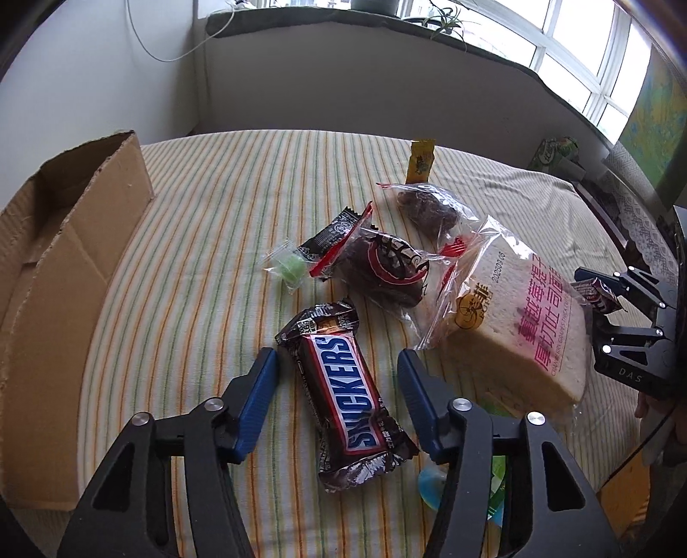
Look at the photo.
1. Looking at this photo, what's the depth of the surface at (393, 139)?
Estimated at 274 mm.
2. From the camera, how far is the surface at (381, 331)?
The camera is 134 mm from the surface at (381, 331).
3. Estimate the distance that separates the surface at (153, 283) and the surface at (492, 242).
~200 mm
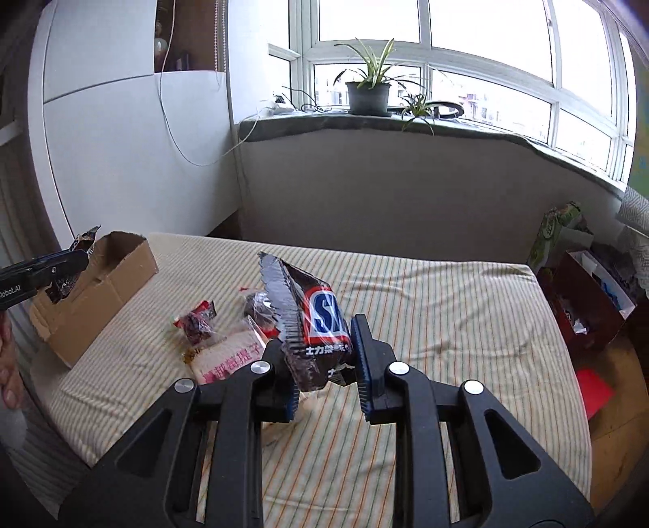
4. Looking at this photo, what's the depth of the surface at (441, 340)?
Estimated at 247 mm.
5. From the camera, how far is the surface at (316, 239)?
The camera is 879 mm from the surface at (316, 239).
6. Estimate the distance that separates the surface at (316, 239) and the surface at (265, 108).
~597 mm
